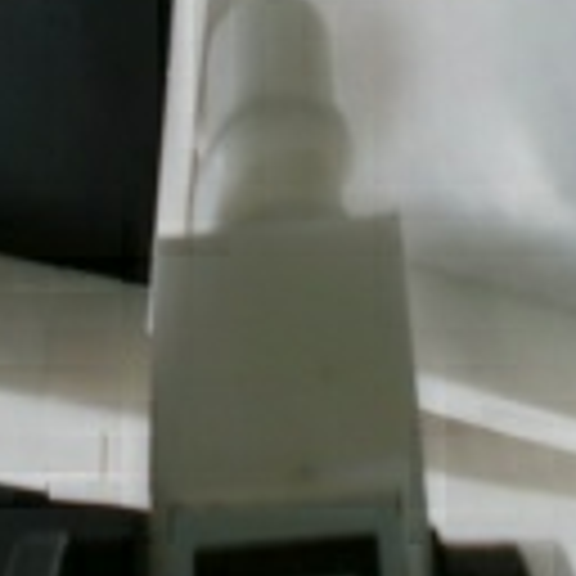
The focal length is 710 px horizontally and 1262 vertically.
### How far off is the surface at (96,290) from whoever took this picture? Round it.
Estimated at 20 cm.

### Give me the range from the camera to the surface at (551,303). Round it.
21 cm or so.

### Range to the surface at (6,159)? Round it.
Roughly 19 cm from the viewpoint.

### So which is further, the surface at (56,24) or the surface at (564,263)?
The surface at (564,263) is further away.

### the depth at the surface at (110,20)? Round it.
About 18 cm.

